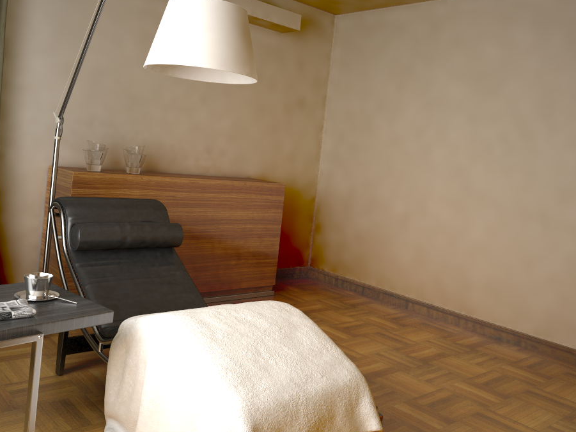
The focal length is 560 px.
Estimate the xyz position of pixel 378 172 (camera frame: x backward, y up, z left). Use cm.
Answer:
(-478, 37, -77)

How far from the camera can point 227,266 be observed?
4.22 metres

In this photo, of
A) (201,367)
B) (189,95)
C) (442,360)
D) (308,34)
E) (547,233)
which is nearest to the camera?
(201,367)

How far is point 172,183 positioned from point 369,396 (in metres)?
2.21

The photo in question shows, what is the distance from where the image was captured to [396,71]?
463 cm

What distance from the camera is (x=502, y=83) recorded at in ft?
12.9

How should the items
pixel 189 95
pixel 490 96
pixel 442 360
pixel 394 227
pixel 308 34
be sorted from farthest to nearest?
pixel 308 34
pixel 394 227
pixel 189 95
pixel 490 96
pixel 442 360

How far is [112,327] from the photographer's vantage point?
2.46 m

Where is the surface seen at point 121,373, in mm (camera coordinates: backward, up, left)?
(-2223, -596, 634)

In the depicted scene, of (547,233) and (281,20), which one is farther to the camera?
(281,20)

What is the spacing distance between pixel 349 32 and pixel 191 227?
93.8 inches

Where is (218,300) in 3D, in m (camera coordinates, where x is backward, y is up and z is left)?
(-4.22, -0.61, 0.51)

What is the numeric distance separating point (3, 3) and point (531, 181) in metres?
3.46

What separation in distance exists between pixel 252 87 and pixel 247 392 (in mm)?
3281

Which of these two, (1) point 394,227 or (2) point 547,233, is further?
(1) point 394,227

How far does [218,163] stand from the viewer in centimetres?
455

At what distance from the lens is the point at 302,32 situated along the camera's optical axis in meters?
4.92

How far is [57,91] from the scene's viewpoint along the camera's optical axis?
3647 millimetres

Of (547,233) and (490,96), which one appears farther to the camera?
(490,96)

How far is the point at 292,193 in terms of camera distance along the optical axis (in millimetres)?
5129

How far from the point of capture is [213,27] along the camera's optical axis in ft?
6.67

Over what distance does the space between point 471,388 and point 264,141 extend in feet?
8.66

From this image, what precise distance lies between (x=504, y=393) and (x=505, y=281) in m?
1.11
